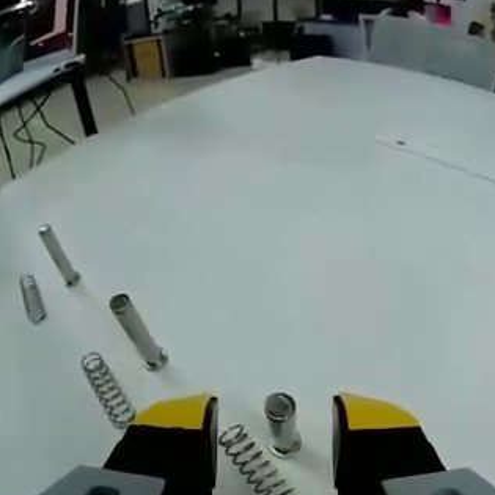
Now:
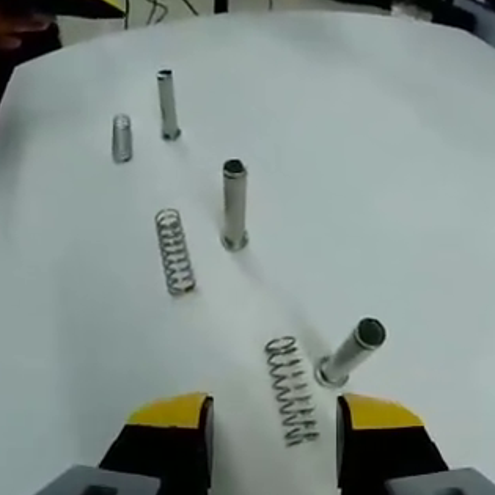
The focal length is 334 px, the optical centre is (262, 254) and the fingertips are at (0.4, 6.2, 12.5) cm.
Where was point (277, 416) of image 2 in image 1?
out of view
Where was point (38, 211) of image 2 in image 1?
out of view
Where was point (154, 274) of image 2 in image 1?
[98, 415]
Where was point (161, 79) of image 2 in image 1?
[44, 233]
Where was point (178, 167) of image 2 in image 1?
[87, 309]
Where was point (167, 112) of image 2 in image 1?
[60, 261]
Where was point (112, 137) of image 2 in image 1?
[23, 299]
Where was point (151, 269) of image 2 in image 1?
[94, 412]
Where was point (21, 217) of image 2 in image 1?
out of view
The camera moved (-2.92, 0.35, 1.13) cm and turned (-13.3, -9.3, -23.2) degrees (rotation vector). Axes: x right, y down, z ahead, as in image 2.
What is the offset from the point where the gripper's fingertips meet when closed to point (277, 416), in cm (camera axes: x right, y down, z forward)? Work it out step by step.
Match in image 1: out of view, so can't triangulate
Estimated depth ≈ 14.1 cm
Right of the camera ≈ 0.7 cm
Down from the camera ≈ 7.5 cm
Offset = (right, down, depth) - fingertips = (0.7, 7.5, 14.1) - (0.4, 6.2, 12.5) = (0.3, 1.3, 1.6) cm
Between the fingers? no
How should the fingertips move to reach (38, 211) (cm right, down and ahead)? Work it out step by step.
Match in image 1: out of view, so can't triangulate
Estimated depth ≈ 20.1 cm
Right of the camera ≈ -16.2 cm
Down from the camera ≈ -3.1 cm
Offset = (right, down, depth) - fingertips = (-16.2, -3.1, 20.1) - (0.4, 6.2, 12.5) = (-16.6, -9.3, 7.6) cm
Between the fingers? no
